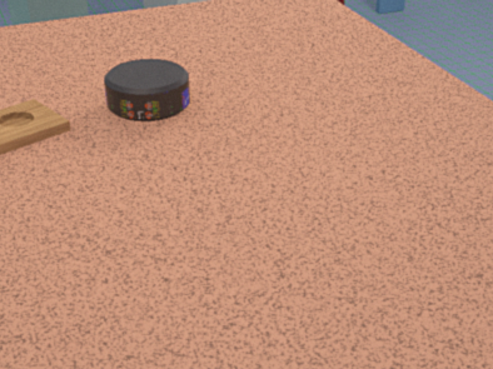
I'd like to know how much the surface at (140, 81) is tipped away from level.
~0°
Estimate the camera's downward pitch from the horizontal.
~31°
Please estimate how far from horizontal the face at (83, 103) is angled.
~0°
